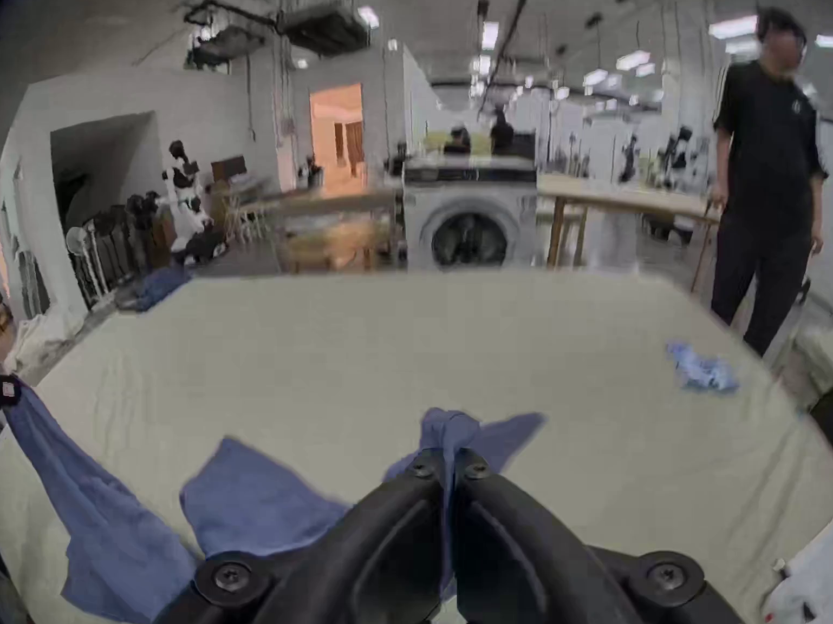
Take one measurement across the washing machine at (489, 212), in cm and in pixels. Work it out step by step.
Physical size ≈ 57.5 cm
Opposite edges: (404, 212), (535, 212)
Size in pixels = 535 - 404 = 131 px
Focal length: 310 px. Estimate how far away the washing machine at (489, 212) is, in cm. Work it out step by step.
Distance from the camera = focal length * physical size / size in pixels = 310 * 57.5 / 131 = 136.1 cm
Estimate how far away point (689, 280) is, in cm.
234.6
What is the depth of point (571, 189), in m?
1.248
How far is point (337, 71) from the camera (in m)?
4.521
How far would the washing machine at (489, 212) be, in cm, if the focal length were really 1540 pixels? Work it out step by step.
Distance from the camera = focal length * physical size / size in pixels = 1540 * 57.5 / 131 = 676.0 cm
